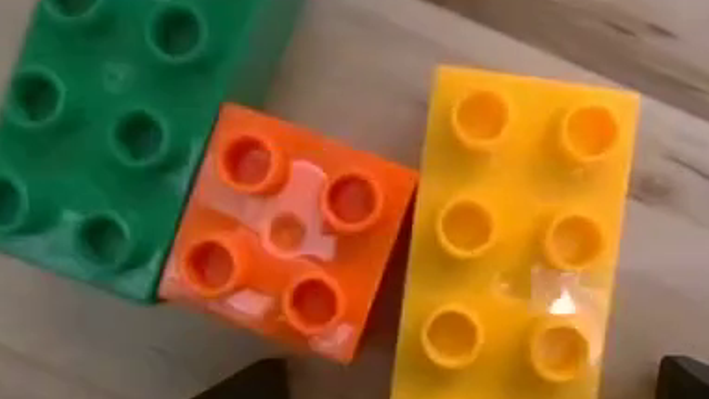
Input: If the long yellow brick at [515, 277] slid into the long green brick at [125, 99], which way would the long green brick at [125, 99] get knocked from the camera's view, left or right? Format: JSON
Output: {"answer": "left"}
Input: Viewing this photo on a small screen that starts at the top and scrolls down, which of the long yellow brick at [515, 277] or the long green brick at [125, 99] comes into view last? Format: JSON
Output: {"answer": "the long yellow brick"}
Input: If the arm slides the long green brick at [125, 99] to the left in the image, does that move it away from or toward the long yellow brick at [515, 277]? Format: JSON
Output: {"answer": "away from"}
